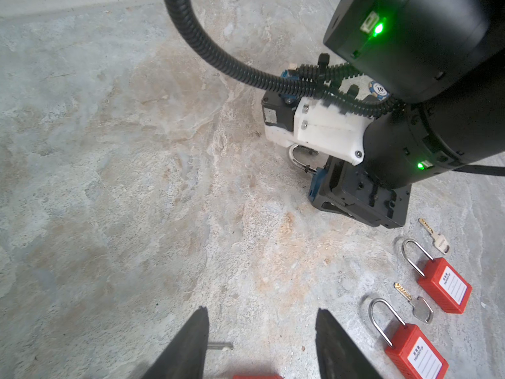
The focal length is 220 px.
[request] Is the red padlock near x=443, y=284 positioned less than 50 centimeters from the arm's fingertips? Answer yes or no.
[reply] Yes.
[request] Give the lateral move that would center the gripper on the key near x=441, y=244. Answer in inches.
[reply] Just about 9.8 inches right.
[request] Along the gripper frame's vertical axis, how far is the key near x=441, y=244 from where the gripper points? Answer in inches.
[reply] Move the gripper 4.2 inches down.
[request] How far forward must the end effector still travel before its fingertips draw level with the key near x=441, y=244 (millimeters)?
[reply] Looks like 176 millimeters.
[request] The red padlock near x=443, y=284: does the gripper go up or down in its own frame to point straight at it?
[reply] Go down.
